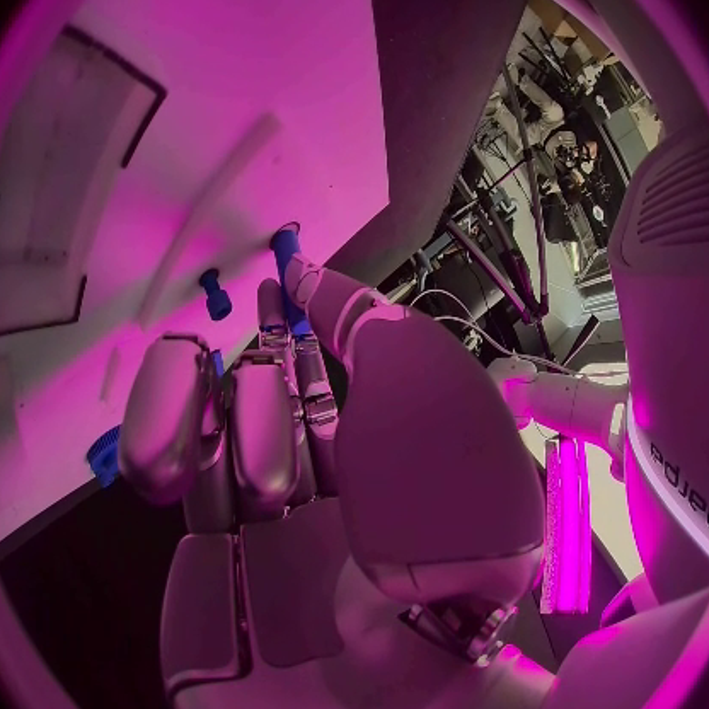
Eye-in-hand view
Tell me the distance between the camera and the surface at (258,186).
1) 6 inches
2) 11 inches
3) 20 inches
4) 4 inches
Answer:
4) 4 inches
Tell me the distance between the camera and the surface at (397,184).
1) 29 inches
2) 8 inches
3) 15 inches
4) 56 inches
Answer:
2) 8 inches
Tell me the distance between the camera and the surface at (517,271).
1) 37 inches
2) 22 inches
Answer:
2) 22 inches
Tell me the distance between the camera and the surface at (188,212).
1) 9 inches
2) 5 inches
3) 2 inches
4) 3 inches
Answer:
4) 3 inches
Tell me the distance between the camera and the surface at (355,137).
1) 3 inches
2) 2 inches
3) 1 inch
4) 4 inches
Answer:
4) 4 inches
Tell me the distance between the camera and the surface at (457,266).
1) 53 inches
2) 82 inches
3) 35 inches
4) 126 inches
Answer:
1) 53 inches
From where this photo was taken, how far away is the surface at (195,193)?
1) 5 inches
2) 3 inches
Answer:
2) 3 inches
What's the length of the vector from the surface at (397,184) to the surface at (188,212)?
1) 17 inches
2) 7 inches
3) 25 inches
4) 11 inches
Answer:
2) 7 inches
